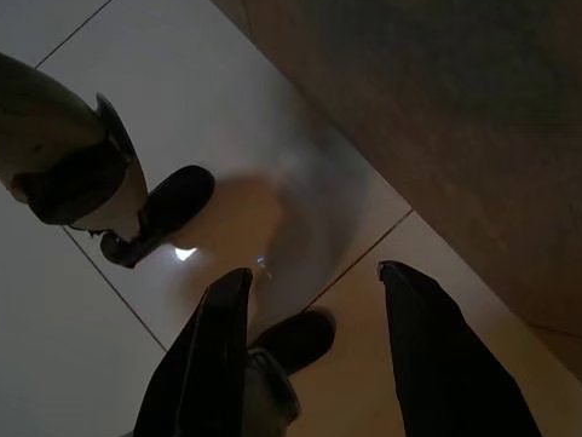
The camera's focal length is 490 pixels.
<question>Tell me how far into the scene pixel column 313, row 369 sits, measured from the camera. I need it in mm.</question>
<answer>644</answer>
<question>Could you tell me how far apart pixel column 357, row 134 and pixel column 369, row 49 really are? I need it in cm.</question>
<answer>23.4</answer>
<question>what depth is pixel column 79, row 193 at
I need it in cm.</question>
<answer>35.6</answer>
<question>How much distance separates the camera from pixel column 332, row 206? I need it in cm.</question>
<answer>67.5</answer>
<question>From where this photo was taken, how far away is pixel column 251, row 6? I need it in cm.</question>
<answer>55.3</answer>
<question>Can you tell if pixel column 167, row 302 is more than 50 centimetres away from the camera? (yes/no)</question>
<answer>Yes.</answer>
